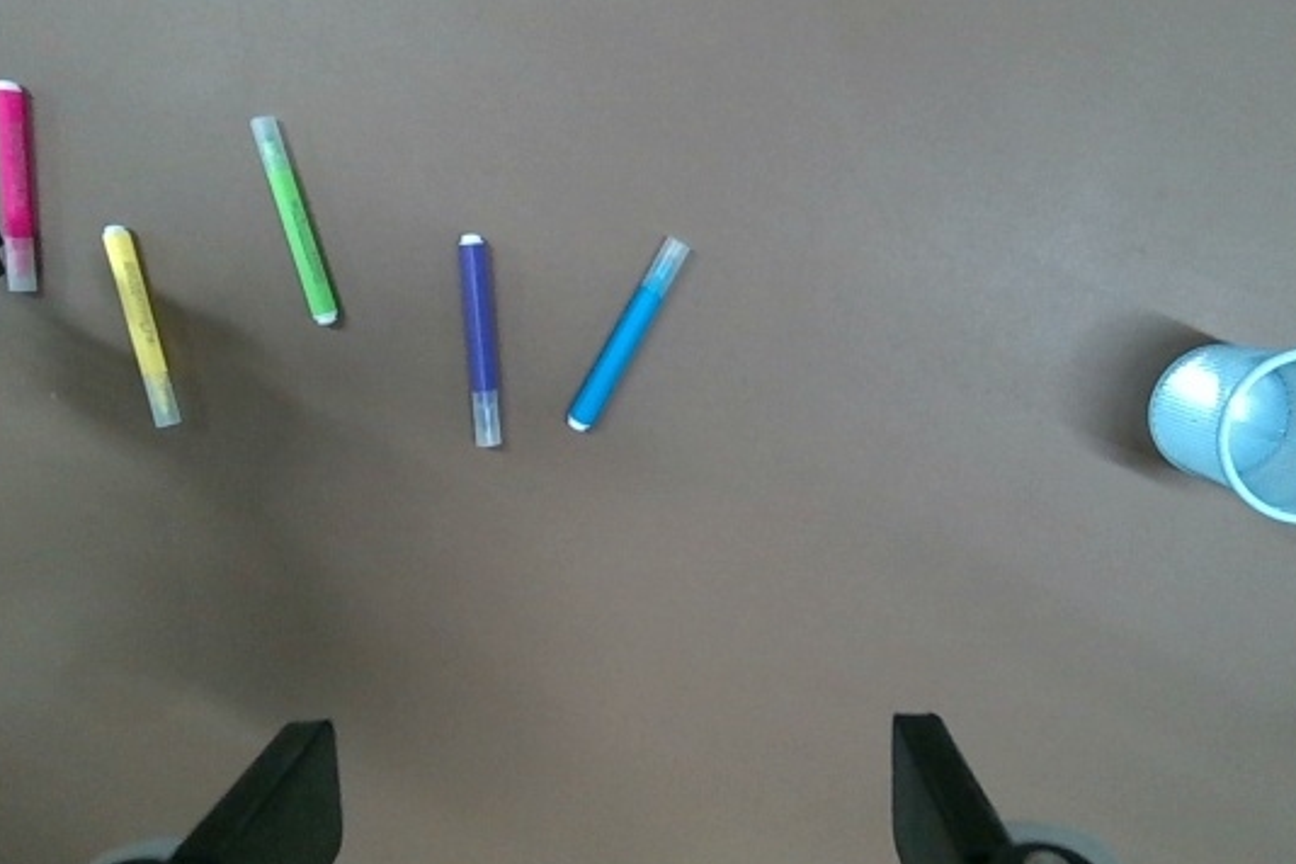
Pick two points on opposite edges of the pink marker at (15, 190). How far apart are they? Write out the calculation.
Real span ≈ 13.3 cm
Edge pixels: (7, 80), (23, 291)
Span in the image = √((23 − 7)² + (291 − 80)²) = 212 px
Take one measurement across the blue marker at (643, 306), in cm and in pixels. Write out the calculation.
Real span ≈ 13.1 cm
Edge pixels: (576, 428), (680, 241)
Span in the image = √((680 − 576)² + (428 − 241)²) = 214 px
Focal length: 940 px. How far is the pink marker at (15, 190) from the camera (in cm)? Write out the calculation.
Distance from the camera = focal length × real span ÷ span in the image = 940 × 13.3 ÷ 212 = 59.0 cm
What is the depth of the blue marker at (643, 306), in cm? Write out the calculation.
Distance from the camera = focal length × real span ÷ span in the image = 940 × 13.1 ÷ 214 = 57.5 cm
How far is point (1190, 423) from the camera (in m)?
0.505
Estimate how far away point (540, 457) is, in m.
0.601
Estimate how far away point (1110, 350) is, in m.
0.562
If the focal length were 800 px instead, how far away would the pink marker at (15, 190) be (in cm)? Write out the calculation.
Distance from the camera = focal length × real span ÷ span in the image = 800 × 13.3 ÷ 212 = 50.2 cm
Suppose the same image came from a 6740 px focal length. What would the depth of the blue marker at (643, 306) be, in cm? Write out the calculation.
Distance from the camera = focal length × real span ÷ span in the image = 6740 × 13.1 ÷ 214 = 412.6 cm
